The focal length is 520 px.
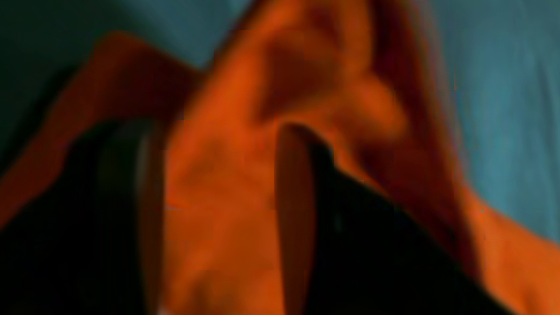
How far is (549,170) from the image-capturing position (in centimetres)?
25.8

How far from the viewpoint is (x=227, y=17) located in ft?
0.649

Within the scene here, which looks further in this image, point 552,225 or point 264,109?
point 552,225

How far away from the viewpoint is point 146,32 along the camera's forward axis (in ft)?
0.606

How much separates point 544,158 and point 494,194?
0.111 ft

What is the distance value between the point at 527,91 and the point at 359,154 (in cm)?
10.3

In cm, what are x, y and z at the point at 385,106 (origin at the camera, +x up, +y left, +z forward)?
(2.0, -4.0, 21.0)

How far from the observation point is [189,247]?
0.583 ft

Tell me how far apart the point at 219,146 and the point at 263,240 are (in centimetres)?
3.8

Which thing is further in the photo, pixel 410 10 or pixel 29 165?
pixel 410 10

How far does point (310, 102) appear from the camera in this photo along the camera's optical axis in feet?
0.623

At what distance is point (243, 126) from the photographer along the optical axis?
185 mm

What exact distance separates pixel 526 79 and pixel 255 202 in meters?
0.149

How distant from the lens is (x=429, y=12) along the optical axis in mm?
237

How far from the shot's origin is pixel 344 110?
0.198 m

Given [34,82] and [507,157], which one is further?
[507,157]

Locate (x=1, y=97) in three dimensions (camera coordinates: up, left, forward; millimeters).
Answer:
(20, 93, 162)

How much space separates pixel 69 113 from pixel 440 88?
155 millimetres

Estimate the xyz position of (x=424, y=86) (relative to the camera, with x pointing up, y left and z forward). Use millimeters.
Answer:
(29, -59, 226)

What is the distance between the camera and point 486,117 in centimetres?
24.6

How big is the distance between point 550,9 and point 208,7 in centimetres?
16.9
